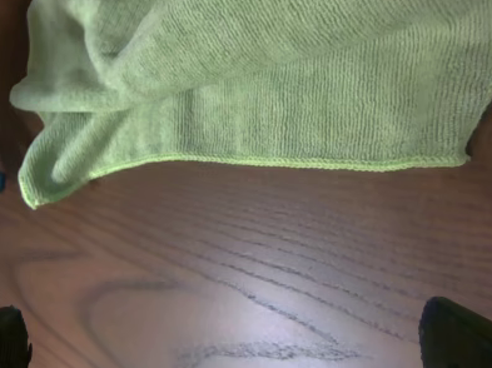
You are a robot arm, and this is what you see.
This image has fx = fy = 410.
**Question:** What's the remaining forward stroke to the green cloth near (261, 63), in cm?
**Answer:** About 13.6 cm along the axis.

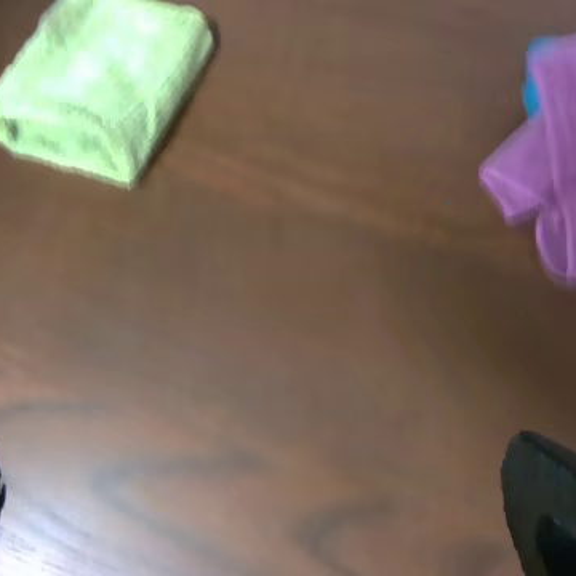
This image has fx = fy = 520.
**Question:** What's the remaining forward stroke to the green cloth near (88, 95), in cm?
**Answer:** About 36.0 cm along the axis.

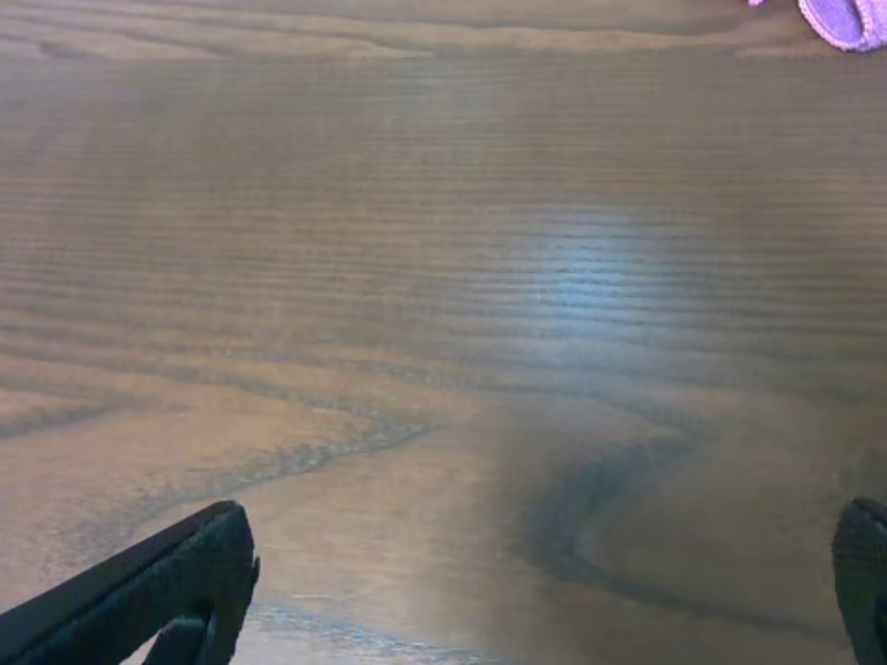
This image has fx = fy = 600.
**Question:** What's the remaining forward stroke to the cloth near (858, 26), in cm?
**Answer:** About 21.3 cm along the axis.

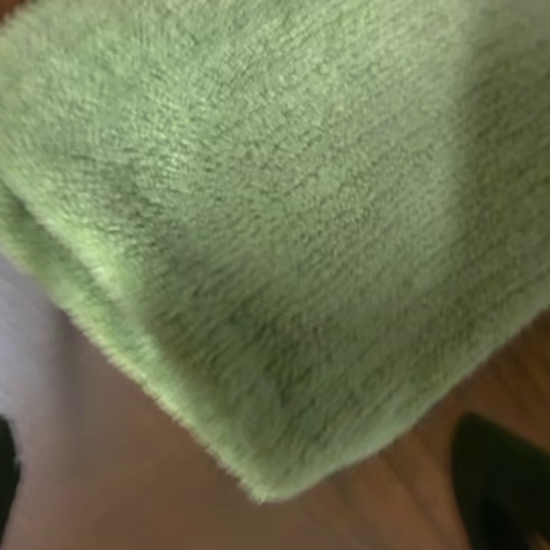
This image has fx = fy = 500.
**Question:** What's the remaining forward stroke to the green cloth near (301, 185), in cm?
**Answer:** About 5.4 cm along the axis.

